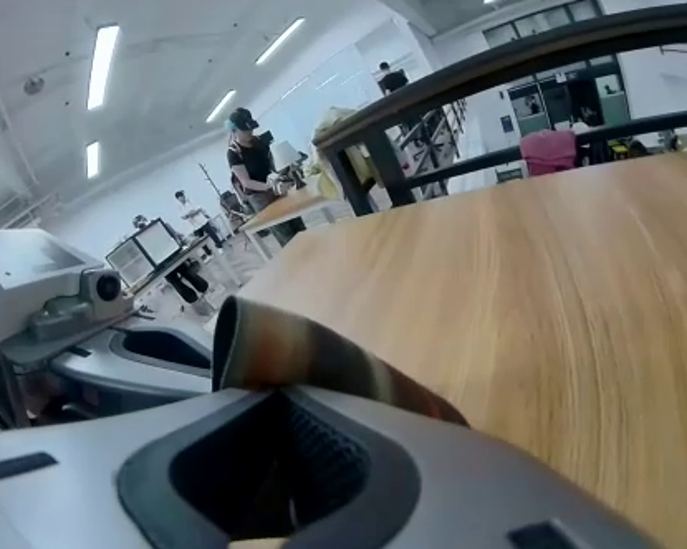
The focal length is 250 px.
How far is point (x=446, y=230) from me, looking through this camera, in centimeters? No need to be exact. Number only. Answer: 46
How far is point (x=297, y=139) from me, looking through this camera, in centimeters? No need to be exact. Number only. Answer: 514
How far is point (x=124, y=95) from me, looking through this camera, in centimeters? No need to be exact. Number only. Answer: 260
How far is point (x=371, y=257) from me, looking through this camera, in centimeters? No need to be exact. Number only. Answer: 50
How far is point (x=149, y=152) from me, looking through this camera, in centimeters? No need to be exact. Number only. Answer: 396
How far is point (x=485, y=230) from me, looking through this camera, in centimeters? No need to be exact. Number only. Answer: 41
